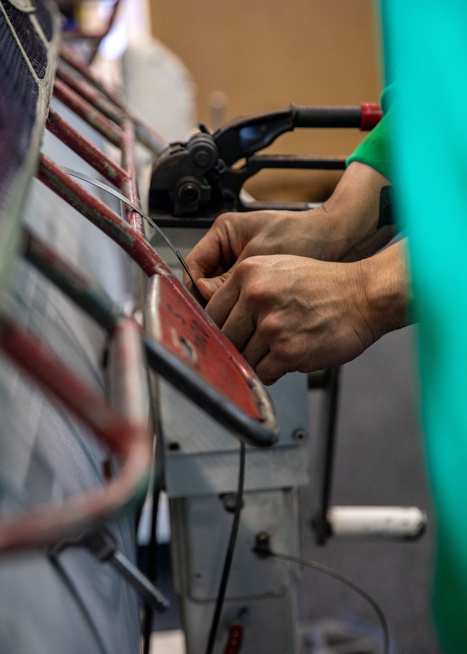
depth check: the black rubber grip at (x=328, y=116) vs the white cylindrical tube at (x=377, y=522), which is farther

The white cylindrical tube is farther.

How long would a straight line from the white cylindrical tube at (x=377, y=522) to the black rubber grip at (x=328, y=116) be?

I'd say 18.6 inches.

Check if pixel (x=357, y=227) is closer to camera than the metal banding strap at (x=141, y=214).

No

